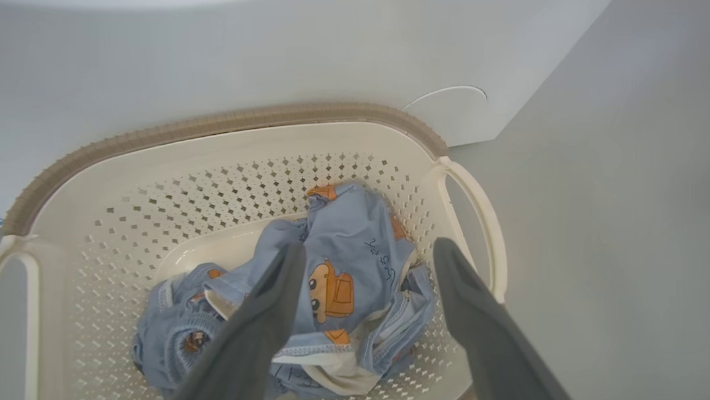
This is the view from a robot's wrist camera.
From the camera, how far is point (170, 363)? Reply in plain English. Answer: The camera sees point (170, 363) at a depth of 24.0 centimetres.
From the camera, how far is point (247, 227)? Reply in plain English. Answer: The camera sees point (247, 227) at a depth of 33.2 centimetres.
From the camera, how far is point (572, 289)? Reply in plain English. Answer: The camera sees point (572, 289) at a depth of 33.7 centimetres.
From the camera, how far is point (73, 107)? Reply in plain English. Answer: The camera sees point (73, 107) at a depth of 19.1 centimetres.
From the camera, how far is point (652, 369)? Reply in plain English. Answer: The camera sees point (652, 369) at a depth of 30.5 centimetres.
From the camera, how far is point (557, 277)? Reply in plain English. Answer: The camera sees point (557, 277) at a depth of 34.2 centimetres.
